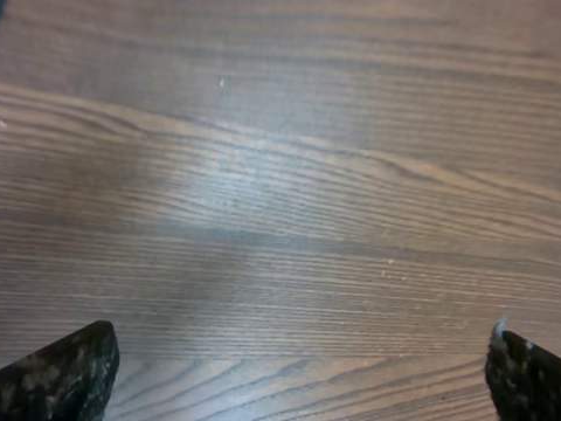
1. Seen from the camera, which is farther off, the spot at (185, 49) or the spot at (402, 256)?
the spot at (402, 256)
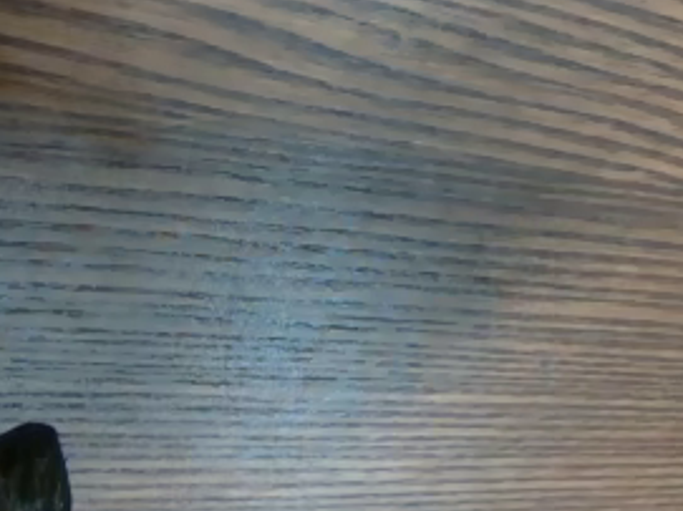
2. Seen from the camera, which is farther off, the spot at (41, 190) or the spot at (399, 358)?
the spot at (399, 358)
